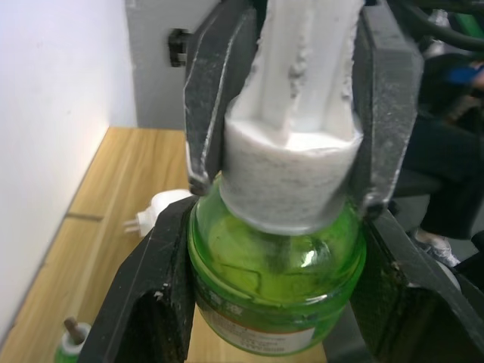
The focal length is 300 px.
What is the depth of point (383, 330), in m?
0.063
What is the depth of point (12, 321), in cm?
26.5
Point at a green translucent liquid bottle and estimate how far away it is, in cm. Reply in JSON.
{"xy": [273, 291], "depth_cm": 5.9}
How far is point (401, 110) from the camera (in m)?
0.057
